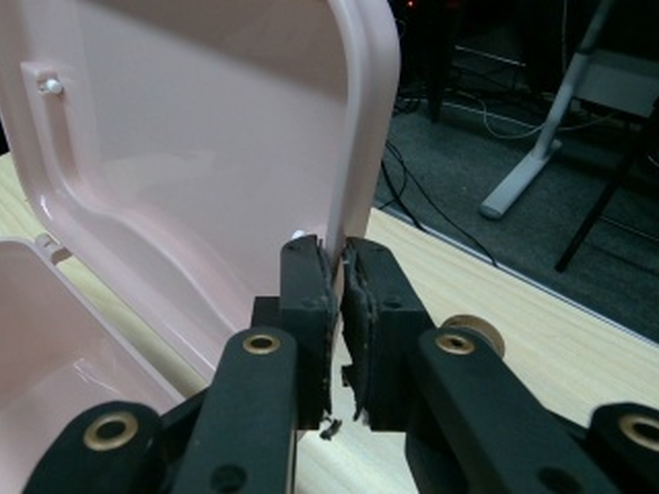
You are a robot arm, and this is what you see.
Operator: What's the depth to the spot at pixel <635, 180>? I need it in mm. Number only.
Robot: 1569
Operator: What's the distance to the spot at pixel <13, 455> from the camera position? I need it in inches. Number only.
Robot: 10.9
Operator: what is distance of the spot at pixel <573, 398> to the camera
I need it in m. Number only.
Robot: 0.332
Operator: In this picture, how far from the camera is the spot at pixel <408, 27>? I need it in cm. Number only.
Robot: 185.5
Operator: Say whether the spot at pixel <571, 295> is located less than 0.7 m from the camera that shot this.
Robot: Nope
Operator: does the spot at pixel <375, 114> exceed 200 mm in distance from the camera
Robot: Nope
